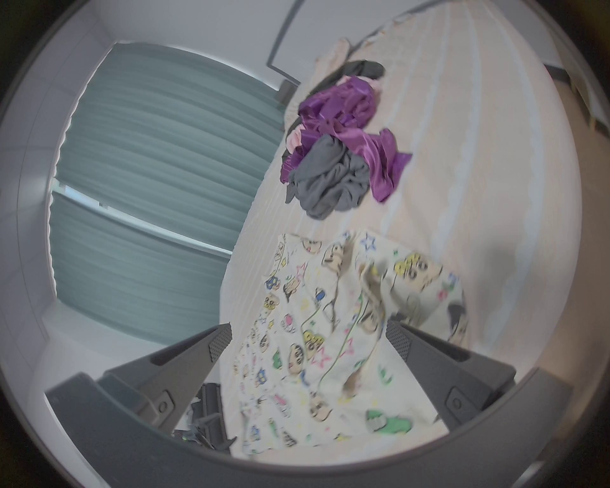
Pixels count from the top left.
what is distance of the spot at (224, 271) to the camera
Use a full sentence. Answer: The spot at (224, 271) appears at a camera distance of 164.8 centimeters.
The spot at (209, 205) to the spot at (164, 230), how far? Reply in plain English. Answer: Straight-line distance, the spot at (209, 205) to the spot at (164, 230): 50.6 centimeters.
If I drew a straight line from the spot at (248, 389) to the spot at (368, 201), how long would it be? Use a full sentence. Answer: Going straight from the spot at (248, 389) to the spot at (368, 201) covers 53.4 centimeters.
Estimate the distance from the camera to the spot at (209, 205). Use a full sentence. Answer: The spot at (209, 205) is at a depth of 138.3 centimeters.
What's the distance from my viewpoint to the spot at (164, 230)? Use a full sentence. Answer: The camera sees the spot at (164, 230) at a depth of 124.8 centimeters.
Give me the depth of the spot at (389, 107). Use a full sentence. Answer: The spot at (389, 107) appears at a camera distance of 23.4 centimeters.
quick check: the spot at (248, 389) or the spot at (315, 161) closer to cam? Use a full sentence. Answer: Looking at the spot at (248, 389) and the spot at (315, 161), what sits nearer the lens is the spot at (315, 161).
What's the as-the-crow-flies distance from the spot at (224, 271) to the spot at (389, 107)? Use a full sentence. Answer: The Euclidean distance from the spot at (224, 271) to the spot at (389, 107) measures 183.3 centimeters.
